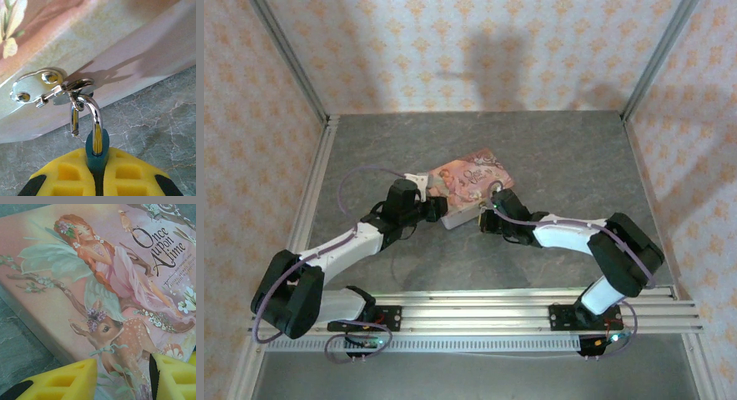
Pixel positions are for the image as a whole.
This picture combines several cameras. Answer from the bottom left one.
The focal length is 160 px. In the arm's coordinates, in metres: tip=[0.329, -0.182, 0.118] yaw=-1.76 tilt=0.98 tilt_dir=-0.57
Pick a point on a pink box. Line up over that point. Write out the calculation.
Pink box: at (114, 285)
Spot straight below the gripper: (106, 364)
Gap right in the picture ~ 0.004 m
Gap up in the picture ~ 0.063 m
Picture right, in the arm's axes = (cos(yaw), sin(yaw)) = (cos(-1.76), sin(-1.76)) = (-0.188, -0.982)
Picture up, in the arm's axes = (-sin(yaw), cos(yaw)) = (0.982, -0.188)
Move = gap right * picture right + gap up * picture up = 0.004 * (-0.188, -0.982) + 0.063 * (0.982, -0.188) = (0.061, -0.016) m
Target = tip + move = (0.329, -0.182) + (0.061, -0.016) = (0.390, -0.198) m
Length of the move = sqrt(0.061**2 + (-0.016)**2) = 0.063 m
Lined up before moving (within 0.02 m)? 0.063 >= 0.02, so no
